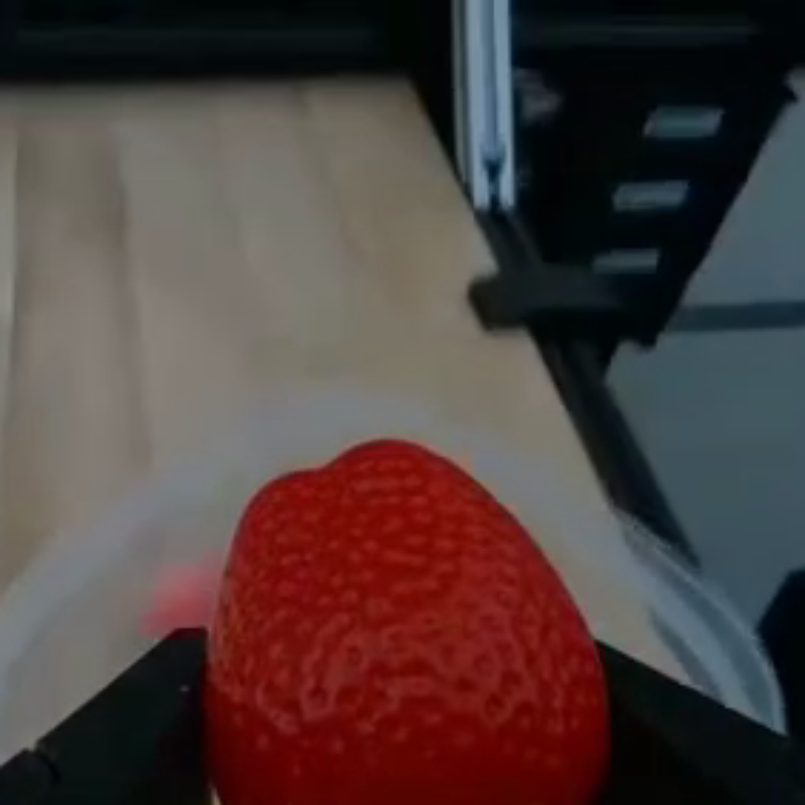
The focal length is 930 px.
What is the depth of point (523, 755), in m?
0.08
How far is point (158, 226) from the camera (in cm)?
39.8
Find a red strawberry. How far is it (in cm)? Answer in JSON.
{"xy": [409, 695], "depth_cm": 7.8}
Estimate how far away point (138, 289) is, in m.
0.37
